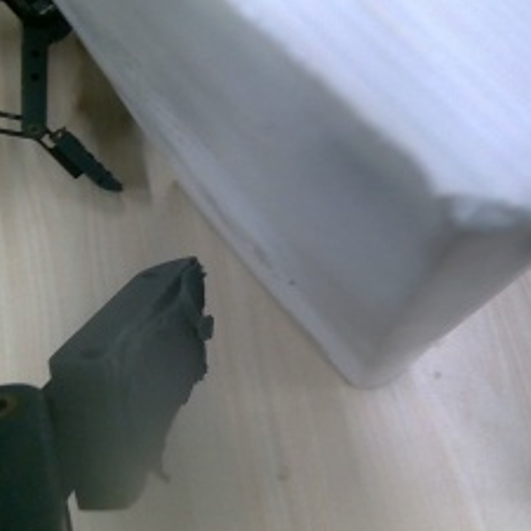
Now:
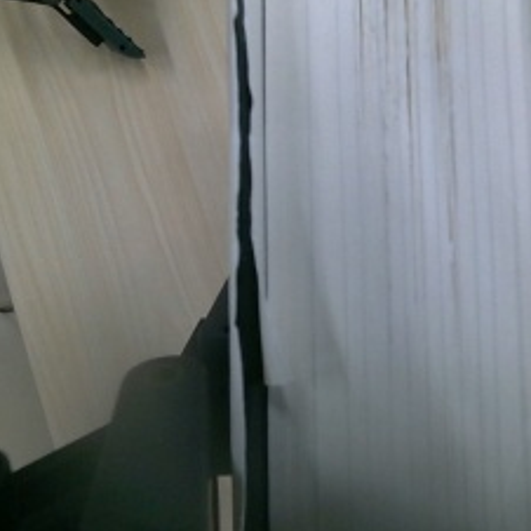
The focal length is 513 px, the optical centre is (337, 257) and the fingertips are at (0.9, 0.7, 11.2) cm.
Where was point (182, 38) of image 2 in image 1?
[163, 175]
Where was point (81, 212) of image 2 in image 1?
[29, 345]
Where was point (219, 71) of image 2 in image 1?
[197, 209]
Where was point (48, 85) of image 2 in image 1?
[22, 212]
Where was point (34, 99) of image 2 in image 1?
[5, 225]
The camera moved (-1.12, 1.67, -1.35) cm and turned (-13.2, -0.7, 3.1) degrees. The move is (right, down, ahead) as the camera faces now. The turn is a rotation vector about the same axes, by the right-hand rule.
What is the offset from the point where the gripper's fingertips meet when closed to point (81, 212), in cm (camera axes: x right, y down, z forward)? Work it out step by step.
In image 1: (29, 345)
Lens distortion: small
Without the rotation = (29, 345) rotated by (13.2, 0.7, -3.1) degrees = (44, 242)
Shift in x = 44 − 81 = -37 px
Pixels from centre = 44 − 337 = -293 px
Depth = (focal length × move right − pixels from centre × move ahead) / shift = (513 × (-1.12) − (-293) × (-1.35)) / (-37) = (-574.56 − 395.55) / (-37) = -970.11 / (-37) = 26.2 cm
Right of the camera = (x − centre x) × depth / focal length = (81 − 337) × 26.2 / 513 = -13.1 cm
Down from the camera = (y − centre y) × depth / focal length = (212 − 257) × 26.2 / 513 = -2.3 cm
From the fingertips = (right, down, depth) − fingertips = (-13.1, -2.3, 26.2) − (0.9, 0.7, 11.2) = (-14.0, -3.0, 15.0) cm
Is that point where the fingertips would close? no
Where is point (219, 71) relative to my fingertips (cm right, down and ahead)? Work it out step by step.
In image 1: (197, 209)
Lens distortion: small
Without the rotation = (197, 209) rotated by (13.2, 0.7, -3.1) degrees = (191, 93)
Shift in x = 191 − 219 = -28 px
Pixels from centre = 191 − 337 = -146 px
Depth = (focal length × move right − pixels from centre × move ahead) / shift = (513 × (-1.12) − (-146) × (-1.35)) / (-28) = (-574.56 − 197.1) / (-28) = -771.66 / (-28) = 27.6 cm
Right of the camera = (x − centre x) × depth / focal length = (219 − 337) × 27.6 / 513 = -6.3 cm
Down from the camera = (y − centre y) × depth / focal length = (71 − 257) × 27.6 / 513 = -10.0 cm
From the fingertips = (right, down, depth) − fingertips = (-6.3, -10.0, 27.6) − (0.9, 0.7, 11.2) = (-7.2, -10.7, 16.4) cm
Is that point where the fingertips would close? no
